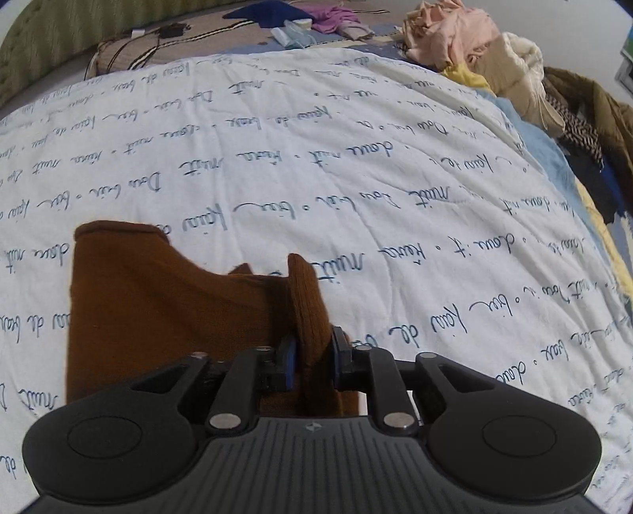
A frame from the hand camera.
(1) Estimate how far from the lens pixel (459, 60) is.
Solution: I'd estimate 56.3 cm.
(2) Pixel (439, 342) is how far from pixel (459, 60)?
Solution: Somewhere around 74.3 cm.
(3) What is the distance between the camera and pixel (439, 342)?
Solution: 20.7 cm or so.
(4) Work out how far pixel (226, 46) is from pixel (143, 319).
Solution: Approximately 71.2 cm.
